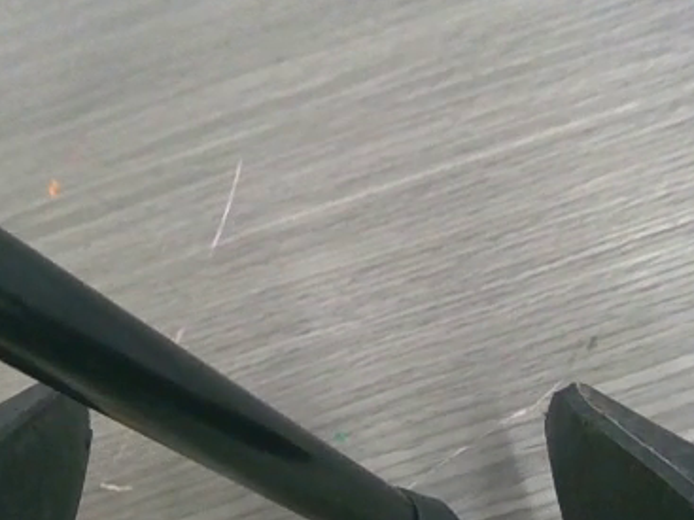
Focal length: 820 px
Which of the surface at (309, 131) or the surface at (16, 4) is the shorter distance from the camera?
the surface at (309, 131)
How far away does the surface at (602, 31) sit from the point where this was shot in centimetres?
23.9 cm
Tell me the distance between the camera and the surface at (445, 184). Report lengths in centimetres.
22.2 cm
